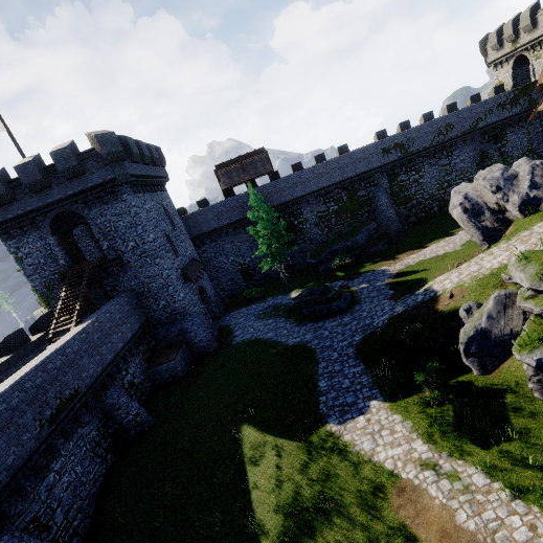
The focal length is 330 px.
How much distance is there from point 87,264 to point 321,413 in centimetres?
1881

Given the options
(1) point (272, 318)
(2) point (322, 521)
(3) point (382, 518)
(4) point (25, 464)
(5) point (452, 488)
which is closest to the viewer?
(5) point (452, 488)

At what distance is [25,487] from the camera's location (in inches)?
521

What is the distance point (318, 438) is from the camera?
1352 centimetres

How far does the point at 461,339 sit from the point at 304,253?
91.2 feet

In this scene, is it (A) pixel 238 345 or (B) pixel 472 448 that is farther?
(A) pixel 238 345

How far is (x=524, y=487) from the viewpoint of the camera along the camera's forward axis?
8.69 m

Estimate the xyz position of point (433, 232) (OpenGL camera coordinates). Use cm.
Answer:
(1665, 391, -3332)

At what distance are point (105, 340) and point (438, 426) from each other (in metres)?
18.5

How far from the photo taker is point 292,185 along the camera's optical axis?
37991 mm

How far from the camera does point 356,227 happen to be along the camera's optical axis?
118ft

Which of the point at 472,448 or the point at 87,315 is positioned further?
the point at 87,315

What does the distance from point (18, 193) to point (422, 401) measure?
2773cm

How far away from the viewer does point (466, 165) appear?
38.1 m

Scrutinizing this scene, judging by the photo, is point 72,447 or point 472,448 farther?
point 72,447

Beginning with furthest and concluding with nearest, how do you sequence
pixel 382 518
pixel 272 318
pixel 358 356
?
1. pixel 272 318
2. pixel 358 356
3. pixel 382 518

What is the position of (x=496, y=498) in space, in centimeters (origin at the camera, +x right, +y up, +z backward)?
(641, -647, -873)

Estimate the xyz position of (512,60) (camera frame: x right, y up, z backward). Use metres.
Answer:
(27.97, 24.41, -38.20)

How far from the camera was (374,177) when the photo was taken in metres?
38.2

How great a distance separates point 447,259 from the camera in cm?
2533

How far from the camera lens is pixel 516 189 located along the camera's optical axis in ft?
58.4

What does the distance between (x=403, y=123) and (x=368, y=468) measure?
132 ft

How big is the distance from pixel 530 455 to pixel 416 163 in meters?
34.7
